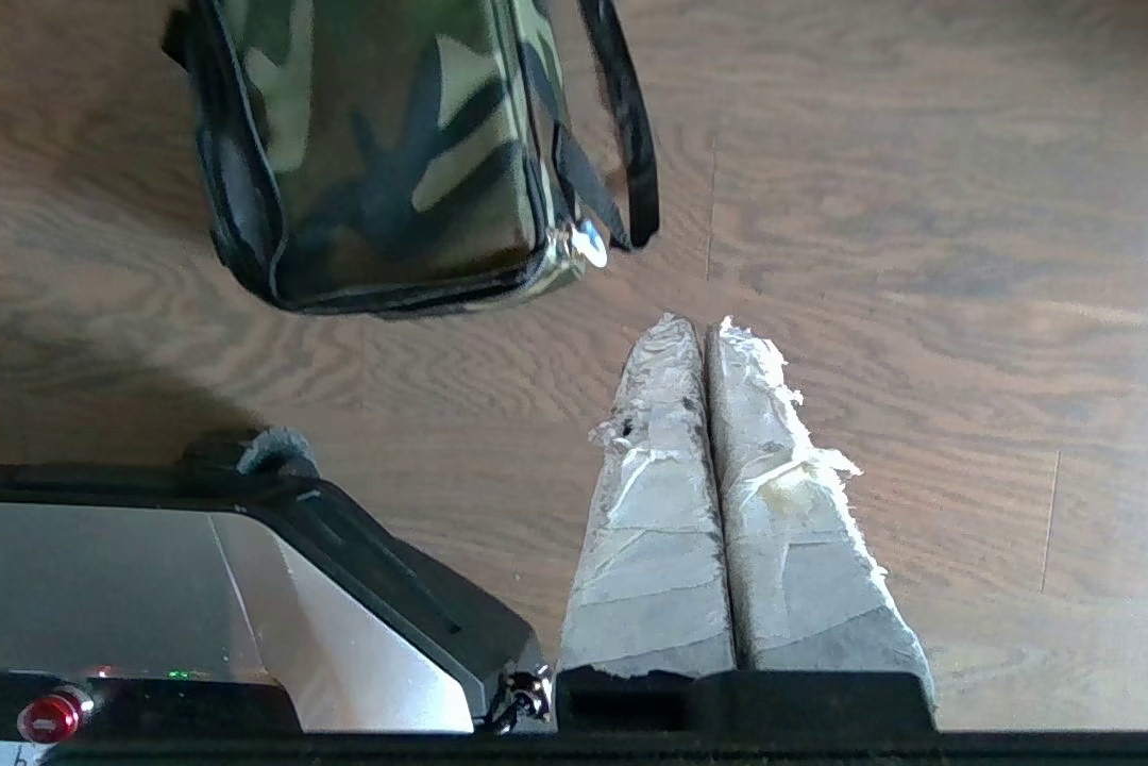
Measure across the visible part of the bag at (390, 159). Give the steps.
Actual span ≈ 33.2 cm
Opposite edges: (200, 159), (654, 159)
Apparent span = 654 - 200 = 454 px
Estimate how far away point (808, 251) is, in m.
0.58
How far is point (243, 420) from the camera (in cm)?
61.6
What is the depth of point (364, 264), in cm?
43.1
